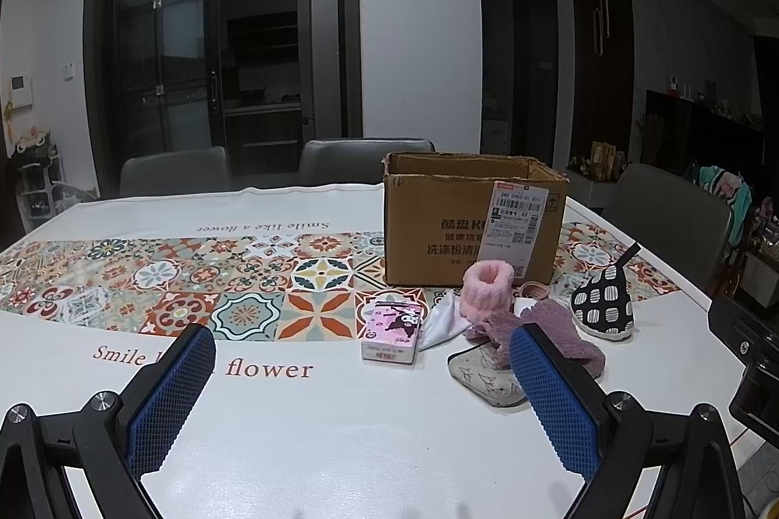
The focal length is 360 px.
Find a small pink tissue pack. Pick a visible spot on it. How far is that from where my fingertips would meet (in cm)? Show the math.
Where the fingertips would meet: pixel (361, 317), depth ≈ 13.1 cm
Small pink tissue pack: pixel (390, 332), depth ≈ 34.2 cm
Forward = object depth - fingertip depth = 34.2 - 13.1 = 21.1 cm
Right of the fingertips ≈ 2.8 cm
Down from the fingertips ≈ 7.2 cm
Total distance = √(forward² + right² + down²) = √(21.1² + 2.8² + 7.2²) = 22.5 cm
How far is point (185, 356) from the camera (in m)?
0.09
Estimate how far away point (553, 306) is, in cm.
36.8
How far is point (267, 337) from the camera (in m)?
0.38
